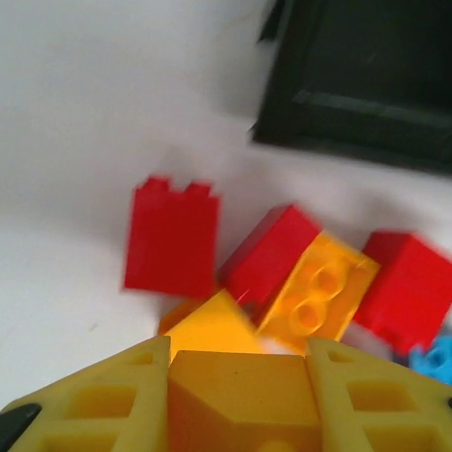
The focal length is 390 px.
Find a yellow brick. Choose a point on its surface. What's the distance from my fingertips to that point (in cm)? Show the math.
Where the fingertips would meet: pixel (243, 360), depth ≈ 9.4 cm
Yellow brick: pixel (238, 405), depth ≈ 6.7 cm
Forward = object depth − fingertip depth = 6.7 − 9.4 = -2.7 cm
Right of the fingertips ≈ -0.1 cm
Down from the fingertips ≈ -0.2 cm
Straight-line distance = √(forward² + right² + down²) = √((-2.7)² + (-0.1)² + (-0.2)²) = 2.7 cm
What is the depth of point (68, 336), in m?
0.16
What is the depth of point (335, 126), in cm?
14.4
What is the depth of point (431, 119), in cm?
14.3
